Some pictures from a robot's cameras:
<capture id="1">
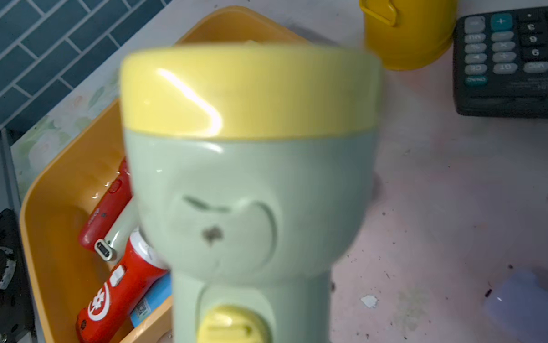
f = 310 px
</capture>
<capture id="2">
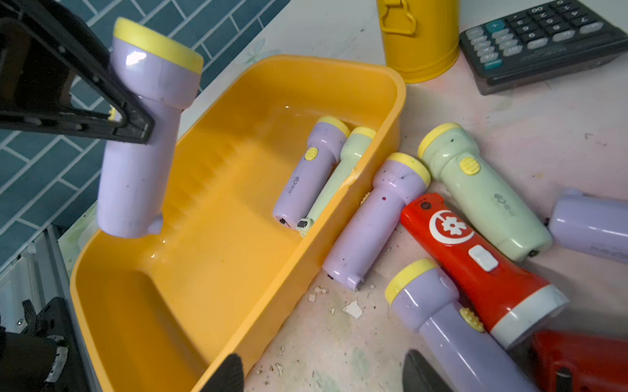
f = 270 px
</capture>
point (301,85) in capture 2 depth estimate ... 36.7 centimetres.
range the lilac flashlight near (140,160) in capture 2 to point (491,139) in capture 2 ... 30.8 centimetres.
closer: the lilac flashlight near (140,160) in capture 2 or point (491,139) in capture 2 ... The lilac flashlight near (140,160) in capture 2.
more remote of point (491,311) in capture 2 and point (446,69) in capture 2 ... Point (446,69) in capture 2.
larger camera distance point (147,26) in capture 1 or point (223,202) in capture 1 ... Point (147,26) in capture 1.
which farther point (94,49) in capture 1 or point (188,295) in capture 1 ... Point (94,49) in capture 1.
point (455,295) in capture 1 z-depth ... 25.7 centimetres.
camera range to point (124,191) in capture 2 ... 17.0 centimetres.
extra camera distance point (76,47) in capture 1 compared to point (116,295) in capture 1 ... 28.9 centimetres.
